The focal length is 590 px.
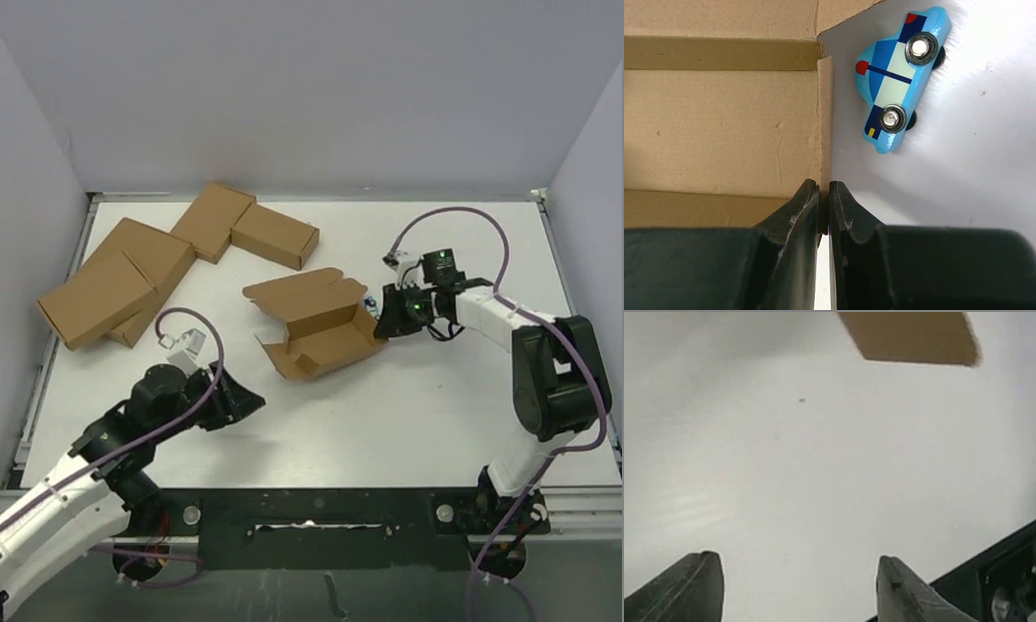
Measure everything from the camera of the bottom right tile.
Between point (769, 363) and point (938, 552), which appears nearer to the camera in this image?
point (769, 363)

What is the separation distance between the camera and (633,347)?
0.806ft

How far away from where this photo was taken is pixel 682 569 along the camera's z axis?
12.6cm

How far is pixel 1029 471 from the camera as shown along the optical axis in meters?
0.533

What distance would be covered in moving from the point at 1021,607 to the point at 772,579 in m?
0.305

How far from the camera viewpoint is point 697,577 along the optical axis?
0.121m

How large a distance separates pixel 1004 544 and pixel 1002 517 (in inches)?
0.97

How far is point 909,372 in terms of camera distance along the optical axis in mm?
390

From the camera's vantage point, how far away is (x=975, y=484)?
463mm

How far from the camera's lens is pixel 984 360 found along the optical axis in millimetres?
461

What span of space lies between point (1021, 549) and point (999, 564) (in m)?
0.041

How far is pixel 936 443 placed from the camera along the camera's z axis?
41.9cm

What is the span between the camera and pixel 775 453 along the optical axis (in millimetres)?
307

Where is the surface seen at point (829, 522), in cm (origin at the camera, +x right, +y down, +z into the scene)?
(-0.1, 3.2, 34.0)

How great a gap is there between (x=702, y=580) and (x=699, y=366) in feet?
0.540

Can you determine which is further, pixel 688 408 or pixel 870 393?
pixel 870 393

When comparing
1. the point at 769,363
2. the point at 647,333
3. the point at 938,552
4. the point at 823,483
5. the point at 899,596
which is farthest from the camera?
the point at 938,552

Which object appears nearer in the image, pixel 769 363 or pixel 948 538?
pixel 769 363

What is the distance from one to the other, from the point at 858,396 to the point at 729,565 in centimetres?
13.1

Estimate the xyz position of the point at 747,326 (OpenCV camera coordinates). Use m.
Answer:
(-0.041, -0.068, 0.289)

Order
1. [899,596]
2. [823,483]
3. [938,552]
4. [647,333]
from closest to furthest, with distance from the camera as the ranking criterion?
[899,596] < [647,333] < [823,483] < [938,552]

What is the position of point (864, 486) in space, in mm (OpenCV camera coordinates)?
(22, 12, 363)

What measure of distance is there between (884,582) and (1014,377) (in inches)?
16.18
